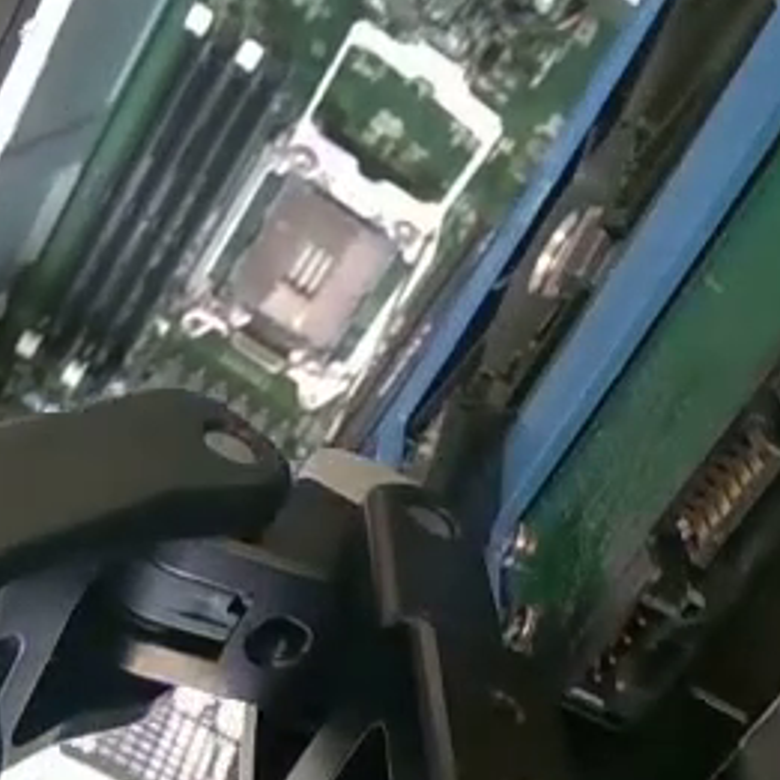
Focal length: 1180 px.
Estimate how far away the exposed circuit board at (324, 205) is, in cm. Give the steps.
Actual size ≈ 13.8 cm
Edge pixels: (124, 96), (447, 273)
Apparent size = √((447 − 124)² + (273 − 96)²) = 368 px
Depth = focal length × actual size ÷ apparent size = 1180 × 13.8 ÷ 368 = 44.2 cm
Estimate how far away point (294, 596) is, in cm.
10.2
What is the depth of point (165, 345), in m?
0.490
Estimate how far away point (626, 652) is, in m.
0.105
